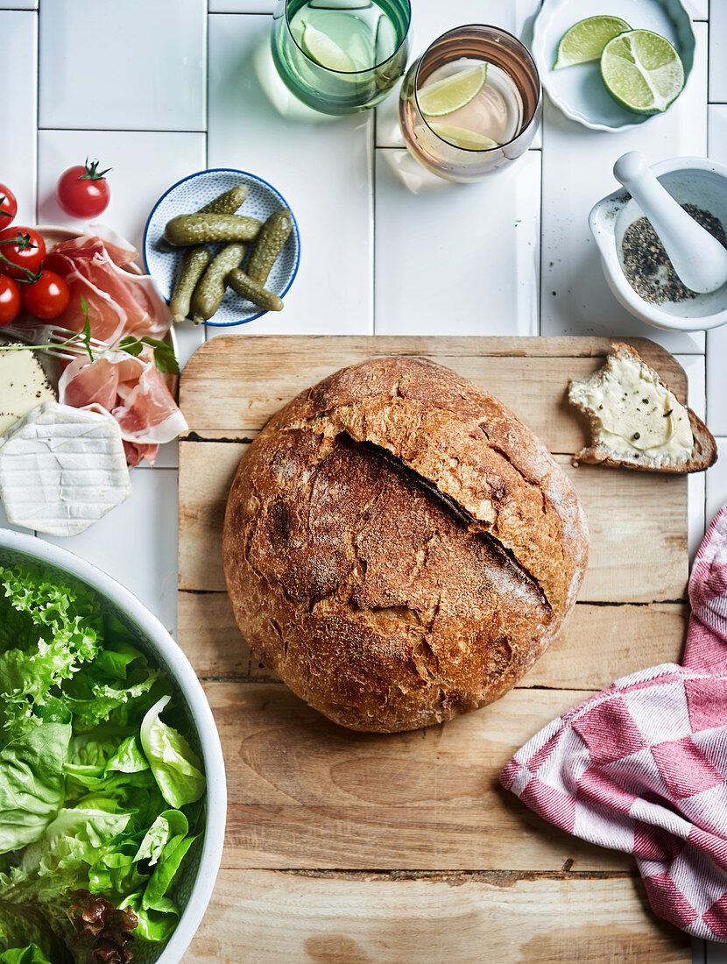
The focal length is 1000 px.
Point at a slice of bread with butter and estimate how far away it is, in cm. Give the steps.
Position in the image: (639, 420)
Endpoints: (580, 379), (707, 468)
Apparent span = √((707 - 580)² + (468 - 379)²) = 155 px
True span ≈ 9.2 cm
Distance = focal length × true span / apparent span = 1000 × 9.2 / 155 = 59.4 cm
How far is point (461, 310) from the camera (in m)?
0.618
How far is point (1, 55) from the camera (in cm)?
62.0
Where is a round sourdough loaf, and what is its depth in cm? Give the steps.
Position in the image: (401, 546)
Endpoints: (370, 360), (427, 725)
Apparent span = √((427 - 370)² + (725 - 360)²) = 369 px
True span ≈ 19.9 cm
Distance = focal length × true span / apparent span = 1000 × 19.9 / 369 = 53.9 cm
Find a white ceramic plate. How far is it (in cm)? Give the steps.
Position in the image: (195, 201)
Endpoints: (161, 196), (290, 286)
Apparent span = √((290 - 161)² + (286 - 196)²) = 157 px
True span ≈ 9.4 cm
Distance = focal length × true span / apparent span = 1000 × 9.4 / 157 = 59.9 cm
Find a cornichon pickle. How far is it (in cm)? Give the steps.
Position in the image: (211, 229)
Endpoints: (165, 230), (261, 225)
Apparent span = √((261 - 165)² + (230 - 225)²) = 96 px
True span ≈ 5.7 cm
Distance = focal length × true span / apparent span = 1000 × 5.7 / 96 = 59.4 cm
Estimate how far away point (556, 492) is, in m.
0.559
